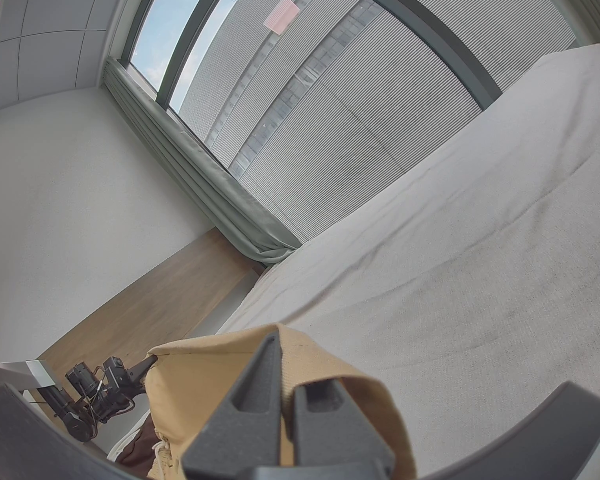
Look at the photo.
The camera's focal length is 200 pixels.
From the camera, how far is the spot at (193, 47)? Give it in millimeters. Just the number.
938

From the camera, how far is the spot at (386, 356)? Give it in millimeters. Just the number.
226

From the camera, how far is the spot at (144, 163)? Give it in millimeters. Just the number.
1245

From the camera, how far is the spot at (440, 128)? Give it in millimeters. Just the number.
772

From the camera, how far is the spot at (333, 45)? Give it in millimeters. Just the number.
743

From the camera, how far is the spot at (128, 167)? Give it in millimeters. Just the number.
1136

